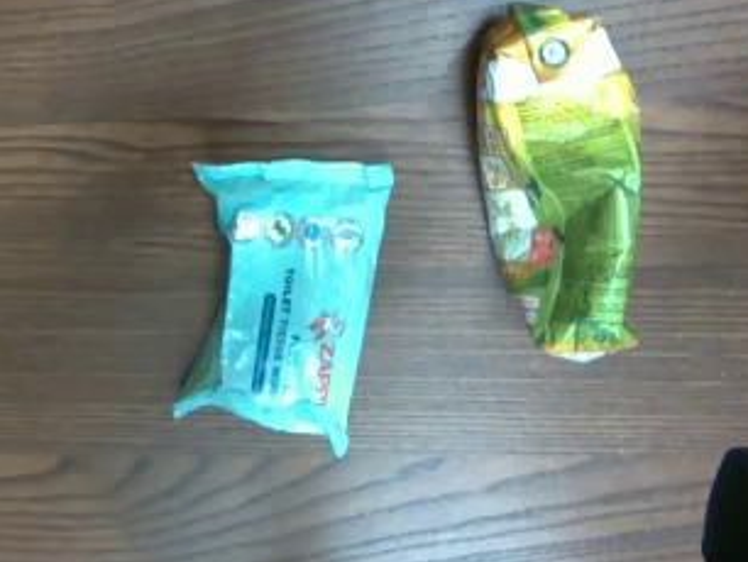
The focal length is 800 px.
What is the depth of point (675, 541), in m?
0.372
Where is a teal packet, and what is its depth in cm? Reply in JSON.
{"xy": [301, 208], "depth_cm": 33.9}
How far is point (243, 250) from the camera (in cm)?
33.6
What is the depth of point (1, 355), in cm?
38.7
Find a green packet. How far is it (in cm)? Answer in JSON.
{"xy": [556, 91], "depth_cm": 29.0}
